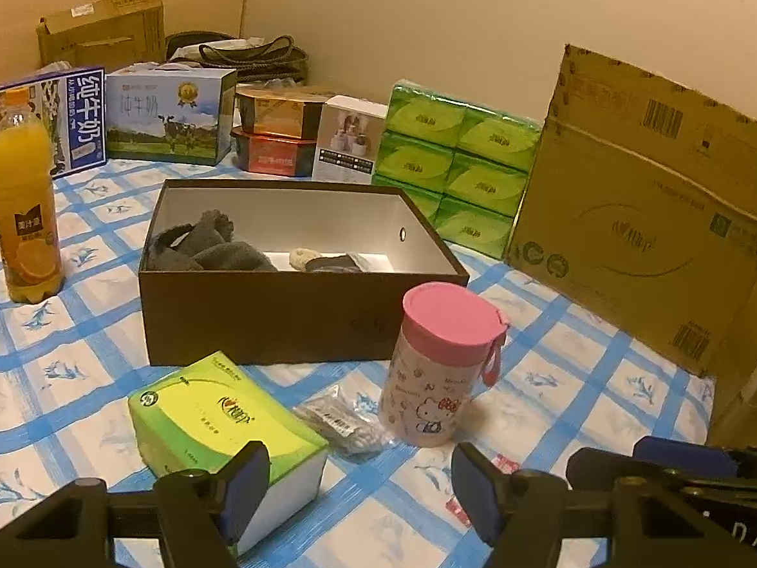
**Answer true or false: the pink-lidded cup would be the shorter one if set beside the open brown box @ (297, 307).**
true

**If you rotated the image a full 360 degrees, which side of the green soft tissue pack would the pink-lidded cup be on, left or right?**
right

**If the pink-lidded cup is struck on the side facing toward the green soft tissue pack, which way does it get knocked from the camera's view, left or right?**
right

